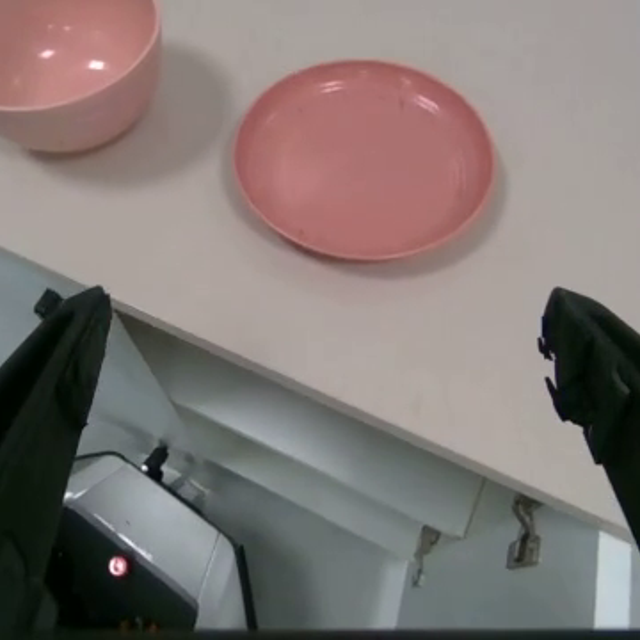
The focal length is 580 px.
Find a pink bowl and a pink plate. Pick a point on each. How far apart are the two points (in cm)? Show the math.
Pink bowl: at (47, 66), depth ≈ 41.9 cm
Pink plate: at (365, 159), depth ≈ 39.2 cm
Difference in the image plane ≈ 23.8 cm
Depth difference = 41.9 − 39.2 = 2.7 cm
Total distance = √(difference in the image plane² + depth difference²) = √(23.8² + 2.7²) = 24.0 cm
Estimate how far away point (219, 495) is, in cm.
103.1
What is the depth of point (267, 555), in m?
0.984
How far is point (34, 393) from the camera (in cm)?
9.4
